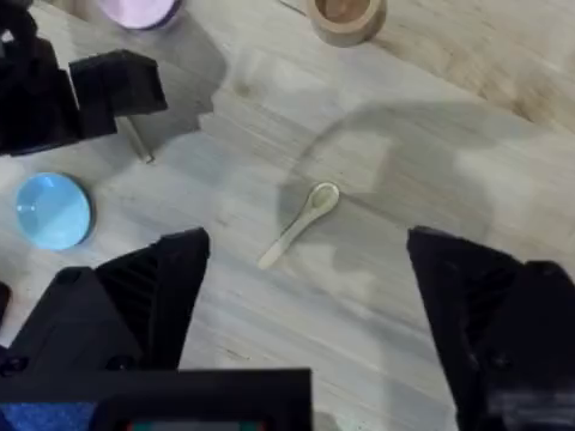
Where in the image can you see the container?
(344,14)

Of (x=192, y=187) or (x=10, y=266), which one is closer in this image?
(x=192, y=187)

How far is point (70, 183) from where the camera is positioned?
1.447ft

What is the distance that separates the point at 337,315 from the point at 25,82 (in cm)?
32.6

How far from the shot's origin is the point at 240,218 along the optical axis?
43.5 centimetres

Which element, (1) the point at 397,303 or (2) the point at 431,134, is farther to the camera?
(1) the point at 397,303

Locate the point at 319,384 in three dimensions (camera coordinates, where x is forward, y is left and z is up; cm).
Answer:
(46.0, -3.3, -17.8)

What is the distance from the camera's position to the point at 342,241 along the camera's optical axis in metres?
0.426

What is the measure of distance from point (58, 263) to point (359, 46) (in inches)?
14.81

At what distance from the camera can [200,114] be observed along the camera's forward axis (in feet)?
1.376

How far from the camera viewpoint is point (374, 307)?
0.435 metres

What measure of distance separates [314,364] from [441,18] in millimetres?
354

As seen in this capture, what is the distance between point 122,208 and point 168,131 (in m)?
0.093

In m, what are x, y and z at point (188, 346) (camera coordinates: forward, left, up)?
(0.470, 0.104, -0.139)

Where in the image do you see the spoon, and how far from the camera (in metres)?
(302, 222), 0.426 metres

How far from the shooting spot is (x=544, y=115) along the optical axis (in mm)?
380

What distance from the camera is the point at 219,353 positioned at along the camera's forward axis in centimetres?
46.7

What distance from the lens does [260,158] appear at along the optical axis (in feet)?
1.379

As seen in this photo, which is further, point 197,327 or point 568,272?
point 197,327
